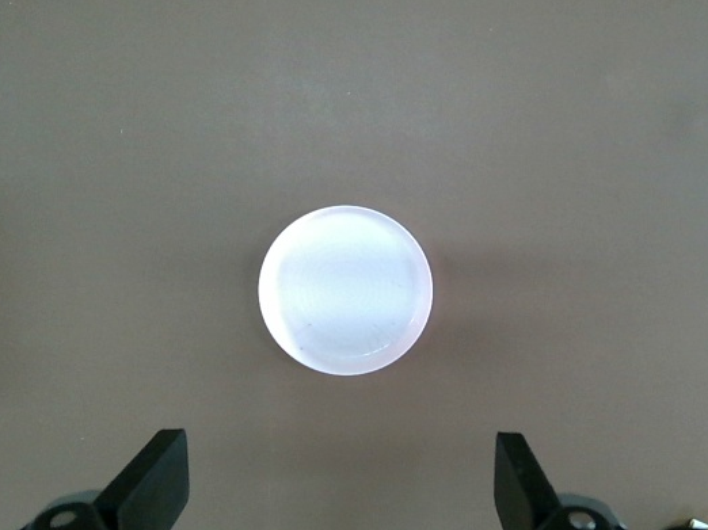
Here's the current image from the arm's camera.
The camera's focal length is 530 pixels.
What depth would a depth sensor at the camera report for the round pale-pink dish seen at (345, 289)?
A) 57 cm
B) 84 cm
A
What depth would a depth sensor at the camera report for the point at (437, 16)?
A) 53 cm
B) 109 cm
A
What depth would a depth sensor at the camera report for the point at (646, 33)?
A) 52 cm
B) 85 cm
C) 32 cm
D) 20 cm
A
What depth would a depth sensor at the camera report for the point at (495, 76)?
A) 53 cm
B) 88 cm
A
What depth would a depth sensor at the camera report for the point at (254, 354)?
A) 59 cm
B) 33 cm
A
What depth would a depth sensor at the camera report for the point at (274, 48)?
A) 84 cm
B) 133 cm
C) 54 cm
C
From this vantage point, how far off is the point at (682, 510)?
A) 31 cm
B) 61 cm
B
